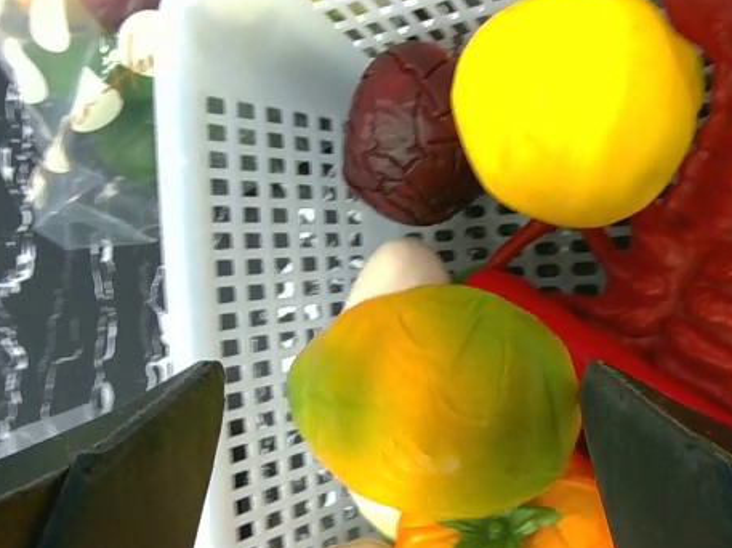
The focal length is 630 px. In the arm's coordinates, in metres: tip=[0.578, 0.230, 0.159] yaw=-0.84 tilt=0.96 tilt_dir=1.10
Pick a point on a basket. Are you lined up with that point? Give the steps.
Basket: at (282, 4)
Spot straight below the gripper: (407, 375)
Gap right in the picture ~ -0.079 m
Gap up in the picture ~ 0.128 m
Picture right, in the arm's axes = (cos(yaw), sin(yaw)) = (cos(-0.84), sin(-0.84)) = (0.667, -0.745)
Picture up, in the arm's axes = (-sin(yaw), cos(yaw)) = (0.745, 0.667)
Move = gap right * picture right + gap up * picture up = -0.079 * (0.667, -0.745) + 0.128 * (0.745, 0.667) = (0.043, 0.144) m
Target = tip + move = (0.578, 0.230) + (0.043, 0.144) = (0.621, 0.374) m
Distance to move = sqrt(0.043**2 + 0.144**2) = 0.150 m
Lined up (within 0.02 m)? 0.150 >= 0.02, so no
